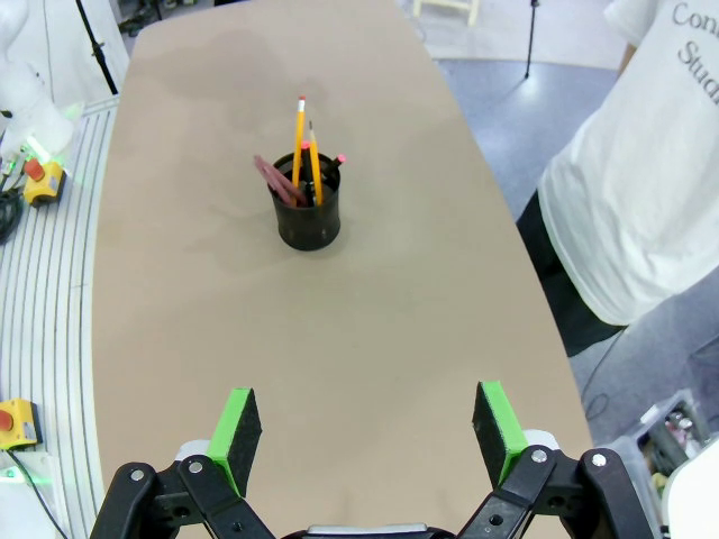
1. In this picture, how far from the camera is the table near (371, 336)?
Around 47.7 cm.
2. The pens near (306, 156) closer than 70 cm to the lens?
Yes
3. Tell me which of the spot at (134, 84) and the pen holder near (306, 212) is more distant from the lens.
The spot at (134, 84) is the farther one.
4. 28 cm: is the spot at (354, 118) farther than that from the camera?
Yes
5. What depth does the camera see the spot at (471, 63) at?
212.0 cm from the camera.
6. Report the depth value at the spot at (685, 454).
103.4 cm.
